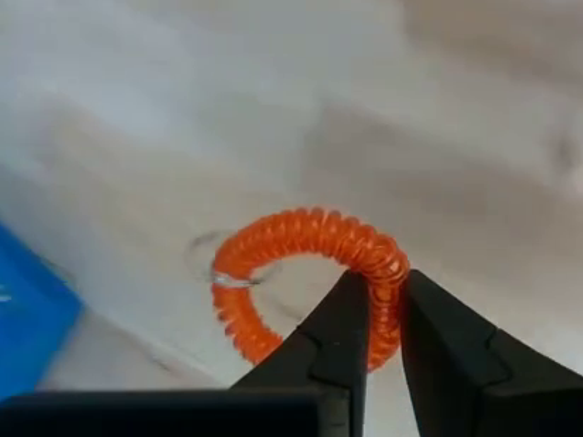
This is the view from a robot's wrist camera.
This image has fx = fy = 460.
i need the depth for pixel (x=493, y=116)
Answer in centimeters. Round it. 17
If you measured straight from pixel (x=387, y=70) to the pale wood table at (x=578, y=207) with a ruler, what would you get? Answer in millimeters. 90
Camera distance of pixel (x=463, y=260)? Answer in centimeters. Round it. 18
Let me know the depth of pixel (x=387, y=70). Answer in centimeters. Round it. 18
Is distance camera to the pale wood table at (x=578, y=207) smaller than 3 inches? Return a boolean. False
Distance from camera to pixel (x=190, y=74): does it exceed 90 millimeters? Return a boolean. True
